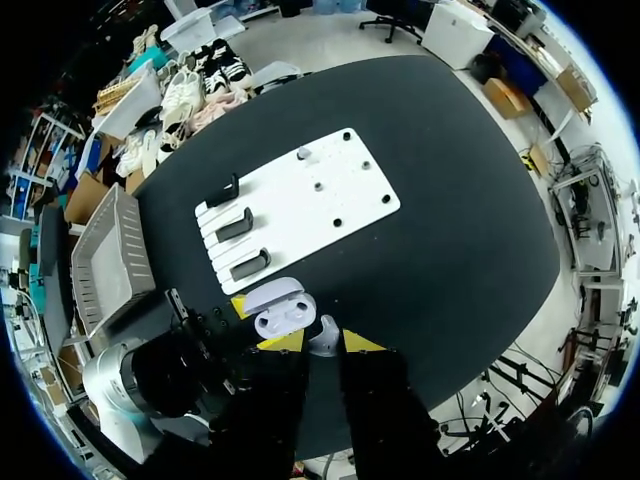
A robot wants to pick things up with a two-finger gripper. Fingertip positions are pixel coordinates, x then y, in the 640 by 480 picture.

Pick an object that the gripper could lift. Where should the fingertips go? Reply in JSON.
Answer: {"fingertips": [[299, 167], [311, 150]]}

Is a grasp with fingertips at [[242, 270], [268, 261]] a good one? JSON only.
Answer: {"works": false, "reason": "too_narrow"}

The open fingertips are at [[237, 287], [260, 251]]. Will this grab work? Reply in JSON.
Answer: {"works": false, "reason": "finger_hits_object"}

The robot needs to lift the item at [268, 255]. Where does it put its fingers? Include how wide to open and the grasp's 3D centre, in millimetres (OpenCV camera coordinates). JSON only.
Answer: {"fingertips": [[249, 253], [262, 279]], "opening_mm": 42, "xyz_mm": [-99, 21, 290]}

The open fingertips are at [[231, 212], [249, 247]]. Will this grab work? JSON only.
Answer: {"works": true}

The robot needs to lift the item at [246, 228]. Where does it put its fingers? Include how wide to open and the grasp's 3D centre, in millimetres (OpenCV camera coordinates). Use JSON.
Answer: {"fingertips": [[235, 217], [246, 241]], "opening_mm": 42, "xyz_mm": [-124, -33, 294]}

